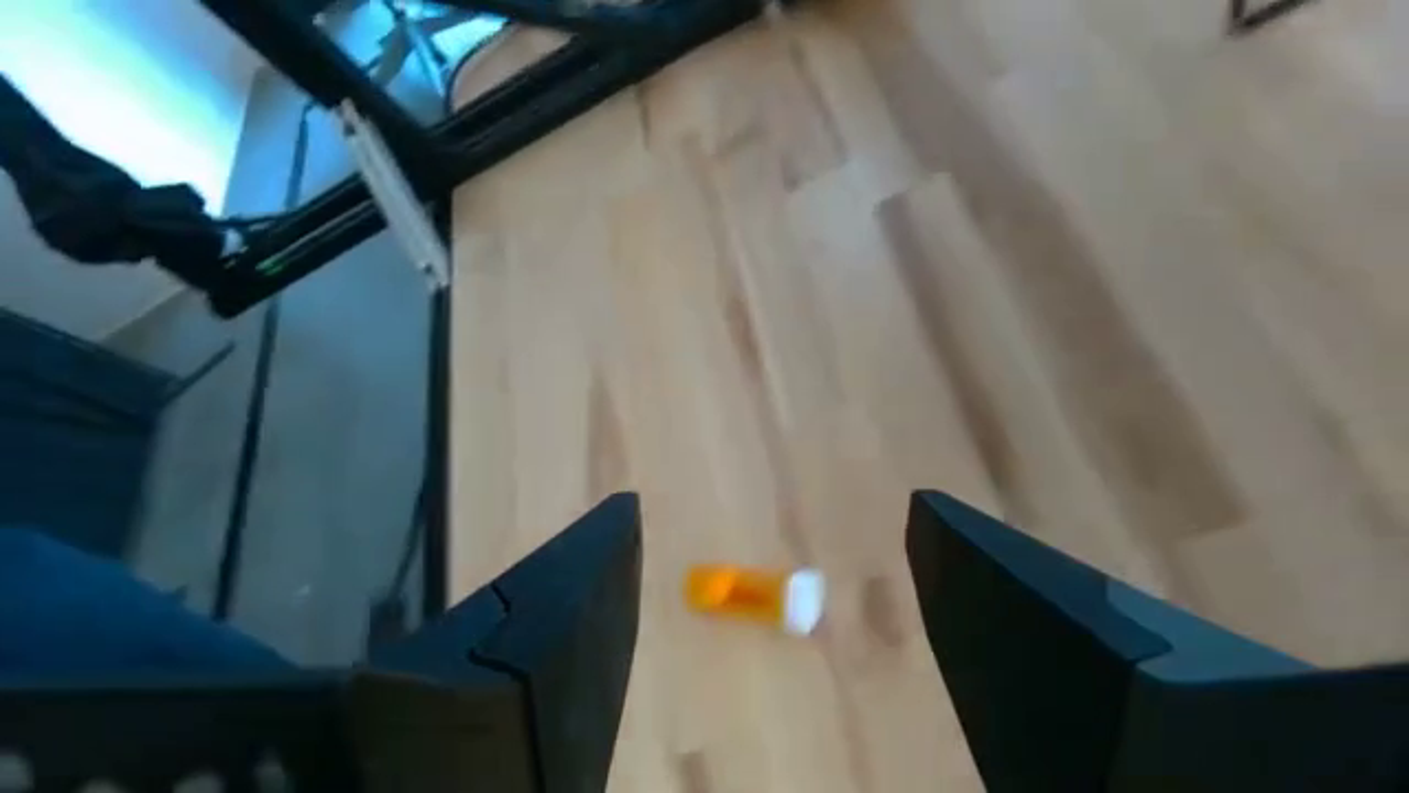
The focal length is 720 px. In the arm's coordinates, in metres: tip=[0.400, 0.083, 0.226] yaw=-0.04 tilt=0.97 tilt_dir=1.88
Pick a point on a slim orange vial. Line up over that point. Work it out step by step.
Slim orange vial: at (776, 598)
Spot straight below the gripper: (999, 697)
Gap right in the image ≈ -0.092 m
Gap up in the image ≈ 0.049 m
Image right, in the arm's axes = (cos(yaw), sin(yaw)) = (cos(-0.04), sin(-0.04)) = (0.999, -0.040)
Image up, in the arm's axes = (-sin(yaw), cos(yaw)) = (0.040, 0.999)
Move = gap right × image right + gap up × image up = -0.092 × (0.999, -0.040) + 0.049 × (0.040, 0.999) = (-0.090, 0.053) m
Goal = tip + move = (0.400, 0.083) + (-0.090, 0.053) = (0.310, 0.136) m
Length of the move = √((-0.090)² + 0.053²) = 0.104 m
Lined up before moving (within 0.02 m)? 0.104 ≥ 0.02, so no
